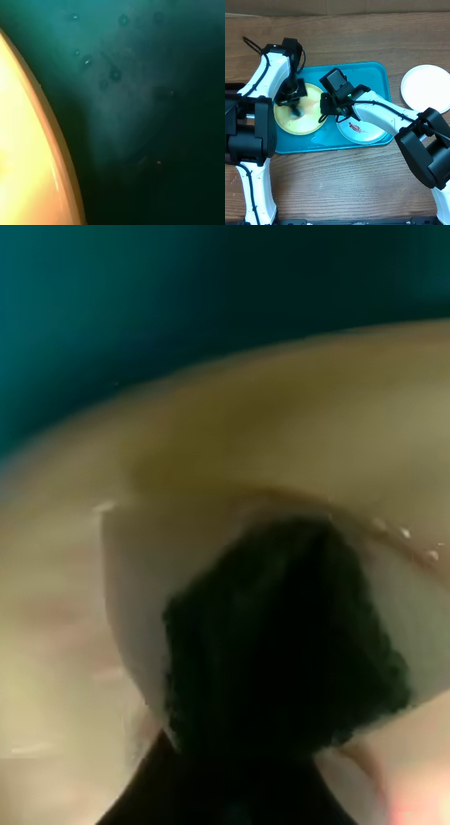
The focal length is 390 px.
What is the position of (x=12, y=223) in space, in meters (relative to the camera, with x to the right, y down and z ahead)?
(-0.027, 0.030, 0.106)

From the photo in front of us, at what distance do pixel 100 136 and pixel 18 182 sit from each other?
26 millimetres

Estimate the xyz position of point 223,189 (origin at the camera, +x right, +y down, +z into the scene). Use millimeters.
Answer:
(25, 17, 90)

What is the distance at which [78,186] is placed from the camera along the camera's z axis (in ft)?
0.33

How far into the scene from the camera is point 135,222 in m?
0.10

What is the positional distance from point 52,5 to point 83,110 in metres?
0.03

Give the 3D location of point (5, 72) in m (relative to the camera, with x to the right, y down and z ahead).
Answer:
(-0.029, -0.011, 0.103)

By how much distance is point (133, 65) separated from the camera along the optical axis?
0.09 m

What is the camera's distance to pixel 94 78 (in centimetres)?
9.7

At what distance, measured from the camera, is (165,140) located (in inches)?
3.65

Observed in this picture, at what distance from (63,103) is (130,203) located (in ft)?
0.10

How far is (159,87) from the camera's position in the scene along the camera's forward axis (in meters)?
0.09

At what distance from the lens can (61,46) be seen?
9.9 centimetres

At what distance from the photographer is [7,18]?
0.340 ft

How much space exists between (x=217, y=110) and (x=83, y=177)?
37 millimetres

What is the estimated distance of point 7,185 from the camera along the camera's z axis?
10.5 cm

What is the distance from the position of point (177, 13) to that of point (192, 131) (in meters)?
0.03
